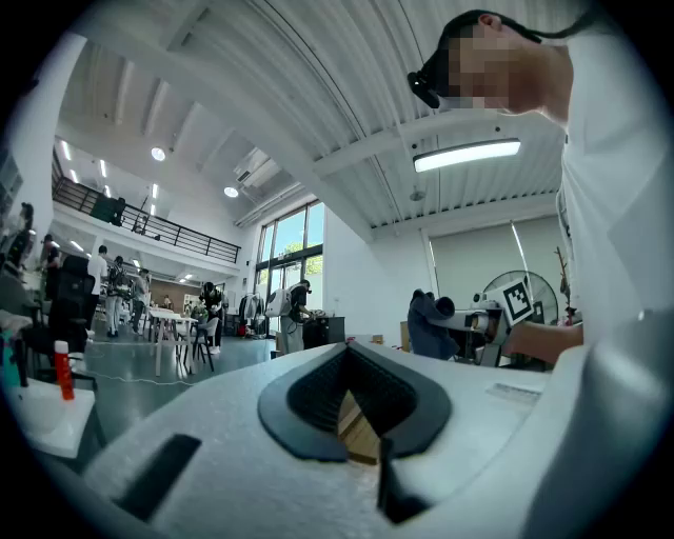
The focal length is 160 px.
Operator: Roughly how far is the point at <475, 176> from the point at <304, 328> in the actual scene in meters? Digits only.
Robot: 3.7
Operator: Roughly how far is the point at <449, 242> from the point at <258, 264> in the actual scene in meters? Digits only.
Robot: 6.3
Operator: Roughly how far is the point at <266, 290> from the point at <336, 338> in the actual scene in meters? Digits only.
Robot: 3.8
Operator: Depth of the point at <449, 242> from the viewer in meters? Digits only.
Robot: 2.7
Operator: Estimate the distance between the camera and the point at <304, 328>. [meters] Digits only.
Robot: 2.7
